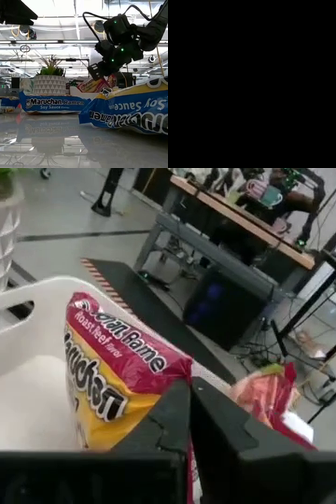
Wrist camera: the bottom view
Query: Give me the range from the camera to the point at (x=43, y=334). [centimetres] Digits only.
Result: 24.7
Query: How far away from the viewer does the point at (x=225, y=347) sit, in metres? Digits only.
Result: 2.286
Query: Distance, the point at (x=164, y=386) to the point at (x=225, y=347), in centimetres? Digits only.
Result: 221.9
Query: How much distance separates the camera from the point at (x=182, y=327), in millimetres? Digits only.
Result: 2204
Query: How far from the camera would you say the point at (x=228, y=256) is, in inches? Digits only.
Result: 89.3
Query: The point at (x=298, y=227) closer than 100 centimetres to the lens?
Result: No
